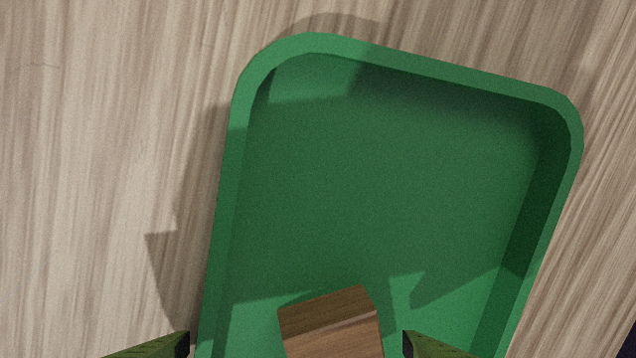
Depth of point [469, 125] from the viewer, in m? 0.163 m or so.
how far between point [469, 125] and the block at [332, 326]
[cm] They're about 10.2 cm apart.
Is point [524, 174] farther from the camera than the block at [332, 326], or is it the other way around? Point [524, 174] lies farther out.
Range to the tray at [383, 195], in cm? The tray at [383, 195] sits about 16.4 cm away.
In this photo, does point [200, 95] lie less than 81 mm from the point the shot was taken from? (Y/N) N
